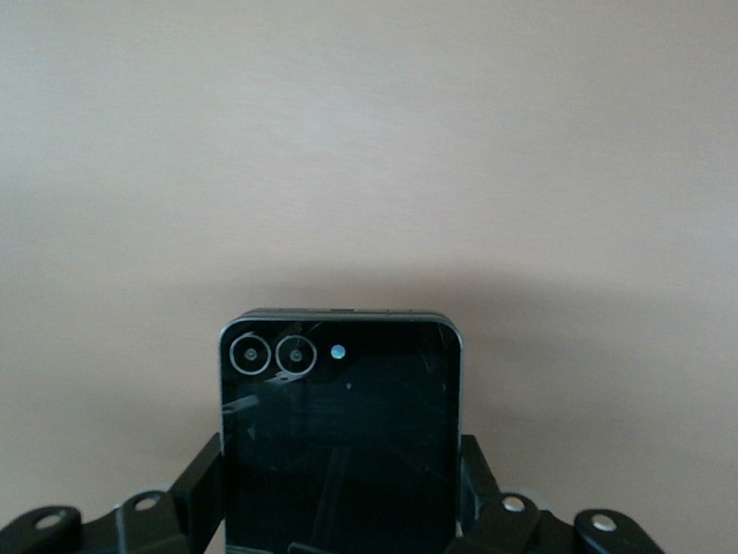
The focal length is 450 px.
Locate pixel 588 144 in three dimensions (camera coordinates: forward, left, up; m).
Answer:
(0.184, -0.089, 0.057)

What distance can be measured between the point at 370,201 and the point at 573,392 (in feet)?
0.407

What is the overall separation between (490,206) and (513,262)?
26mm

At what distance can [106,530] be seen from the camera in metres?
0.106

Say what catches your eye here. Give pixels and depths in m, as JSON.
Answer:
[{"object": "small dark squarish phone", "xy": [339, 405], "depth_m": 0.131}]

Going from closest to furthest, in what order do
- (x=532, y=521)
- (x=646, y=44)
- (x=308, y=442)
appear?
(x=532, y=521) → (x=308, y=442) → (x=646, y=44)

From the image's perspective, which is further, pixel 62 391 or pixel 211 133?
pixel 62 391

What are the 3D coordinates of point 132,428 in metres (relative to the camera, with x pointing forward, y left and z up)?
(0.214, 0.116, -0.071)

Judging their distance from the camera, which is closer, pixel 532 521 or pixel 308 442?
pixel 532 521

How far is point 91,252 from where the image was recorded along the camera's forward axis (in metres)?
0.203

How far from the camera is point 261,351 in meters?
0.128

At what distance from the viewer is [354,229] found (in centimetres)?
19.4

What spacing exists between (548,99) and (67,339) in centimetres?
24.1

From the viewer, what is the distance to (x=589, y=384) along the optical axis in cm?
19.8

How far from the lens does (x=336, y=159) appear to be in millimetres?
191

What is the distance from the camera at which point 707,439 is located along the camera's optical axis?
199 mm

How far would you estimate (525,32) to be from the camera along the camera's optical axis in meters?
0.179

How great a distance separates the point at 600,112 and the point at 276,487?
186 millimetres
